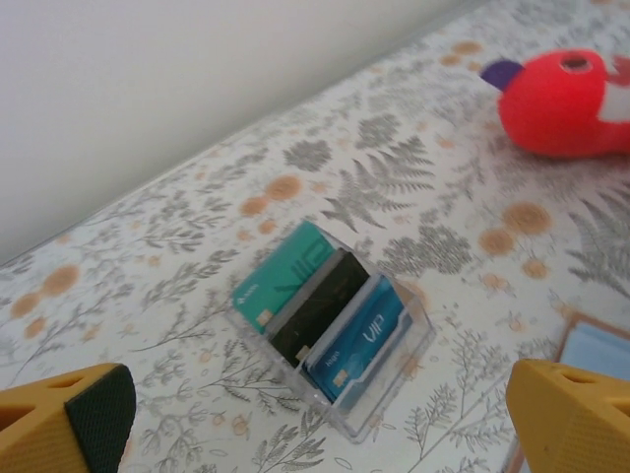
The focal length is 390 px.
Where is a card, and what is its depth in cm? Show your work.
Position in the image: (259, 298)
Opposite edges: (244, 315), (323, 236)
Apparent size = √((323 − 244)² + (315 − 236)²) = 112 px
True size ≈ 8.8 cm
Distance = focal length × true size / apparent size = 390 × 8.8 / 112 = 30.6 cm
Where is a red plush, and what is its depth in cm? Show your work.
Position in the image: (563, 101)
Opposite edges: (555, 50), (555, 157)
Apparent size = 157 − 50 = 107 px
True size ≈ 9.8 cm
Distance = focal length × true size / apparent size = 390 × 9.8 / 107 = 35.7 cm
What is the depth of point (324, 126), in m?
0.506
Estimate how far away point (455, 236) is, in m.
0.363
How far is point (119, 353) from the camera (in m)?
0.351
